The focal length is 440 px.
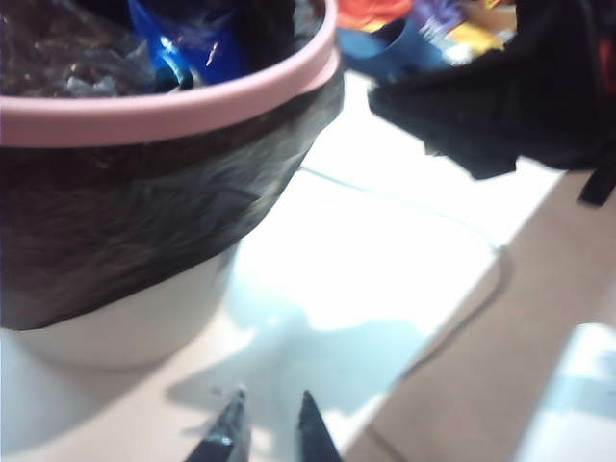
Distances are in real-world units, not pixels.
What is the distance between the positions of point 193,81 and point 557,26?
0.150 m

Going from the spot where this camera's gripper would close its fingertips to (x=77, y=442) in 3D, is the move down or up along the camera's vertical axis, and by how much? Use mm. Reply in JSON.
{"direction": "down", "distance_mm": 110}

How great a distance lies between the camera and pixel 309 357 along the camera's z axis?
39.0 cm

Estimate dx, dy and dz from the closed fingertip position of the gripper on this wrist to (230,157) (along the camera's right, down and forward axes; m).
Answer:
(-0.024, -0.068, 0.077)

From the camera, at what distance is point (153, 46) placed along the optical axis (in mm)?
182

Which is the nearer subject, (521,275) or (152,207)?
(152,207)

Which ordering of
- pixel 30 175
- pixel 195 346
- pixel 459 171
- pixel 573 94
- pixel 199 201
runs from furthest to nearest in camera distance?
pixel 459 171
pixel 195 346
pixel 199 201
pixel 573 94
pixel 30 175

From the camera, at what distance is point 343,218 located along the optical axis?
51.1cm

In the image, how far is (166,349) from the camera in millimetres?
351

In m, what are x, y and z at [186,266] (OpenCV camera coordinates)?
(-0.073, 0.019, 0.246)

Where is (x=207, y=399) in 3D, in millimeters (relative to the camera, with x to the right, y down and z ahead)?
(-86, 133, 347)

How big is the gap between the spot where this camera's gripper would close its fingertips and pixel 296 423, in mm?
282

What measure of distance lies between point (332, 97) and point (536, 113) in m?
0.099

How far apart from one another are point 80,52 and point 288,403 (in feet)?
0.967

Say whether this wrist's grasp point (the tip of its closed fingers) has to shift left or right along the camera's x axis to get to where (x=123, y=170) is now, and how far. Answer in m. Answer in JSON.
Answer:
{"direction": "left", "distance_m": 0.056}

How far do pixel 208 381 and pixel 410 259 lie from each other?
25.6 centimetres

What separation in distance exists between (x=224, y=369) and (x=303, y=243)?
16.1cm

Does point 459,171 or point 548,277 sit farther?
point 548,277

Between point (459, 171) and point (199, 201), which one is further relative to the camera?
point (459, 171)

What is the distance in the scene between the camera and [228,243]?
265 mm

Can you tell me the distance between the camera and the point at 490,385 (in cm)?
132.6

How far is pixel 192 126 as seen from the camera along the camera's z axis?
149 mm

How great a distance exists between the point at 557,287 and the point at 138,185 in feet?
5.924

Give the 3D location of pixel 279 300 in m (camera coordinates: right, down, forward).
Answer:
(-0.035, 0.066, 0.420)

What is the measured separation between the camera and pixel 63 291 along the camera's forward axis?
196 millimetres

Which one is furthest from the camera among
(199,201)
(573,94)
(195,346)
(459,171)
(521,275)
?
(521,275)

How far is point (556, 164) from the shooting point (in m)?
0.195
